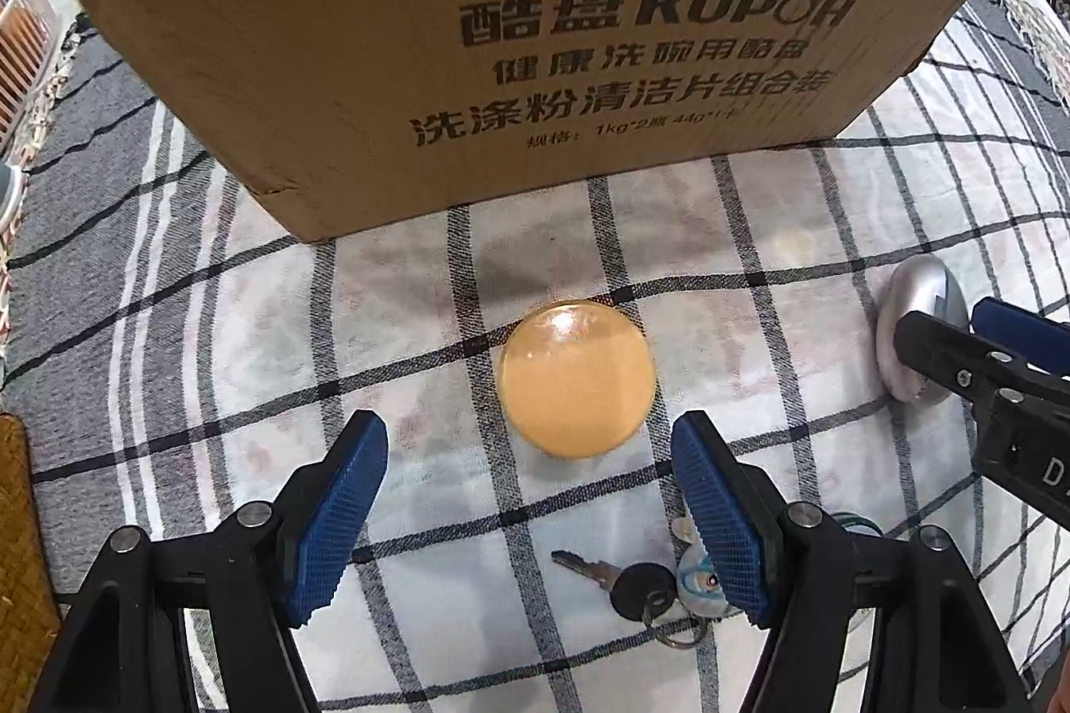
The width across the yellow lid works out to 4cm.
